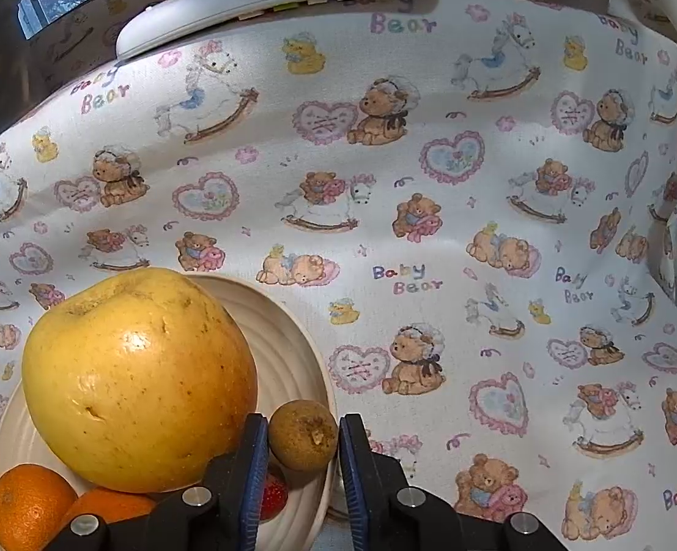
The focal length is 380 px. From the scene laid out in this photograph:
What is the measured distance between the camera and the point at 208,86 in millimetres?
137

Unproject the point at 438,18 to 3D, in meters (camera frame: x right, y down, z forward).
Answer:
(0.044, -0.109, 0.126)

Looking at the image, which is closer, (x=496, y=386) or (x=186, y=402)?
(x=186, y=402)

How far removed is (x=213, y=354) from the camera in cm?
11.2

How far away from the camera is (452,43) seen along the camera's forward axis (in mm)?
134

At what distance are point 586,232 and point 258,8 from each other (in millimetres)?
216

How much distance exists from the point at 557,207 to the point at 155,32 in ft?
0.743

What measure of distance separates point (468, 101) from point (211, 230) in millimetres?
153

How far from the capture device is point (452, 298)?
19.2 cm

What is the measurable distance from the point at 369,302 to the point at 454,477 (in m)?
0.100

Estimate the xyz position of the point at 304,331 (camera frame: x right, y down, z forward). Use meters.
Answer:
(-0.014, 0.023, 0.156)

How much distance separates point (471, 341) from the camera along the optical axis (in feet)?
0.564

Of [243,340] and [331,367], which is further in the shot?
[331,367]

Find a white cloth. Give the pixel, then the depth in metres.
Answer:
[518, 209], 0.204 metres

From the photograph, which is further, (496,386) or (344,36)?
(496,386)

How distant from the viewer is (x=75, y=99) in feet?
0.434

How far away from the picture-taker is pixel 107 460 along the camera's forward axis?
8.9 cm

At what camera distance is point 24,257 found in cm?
18.2
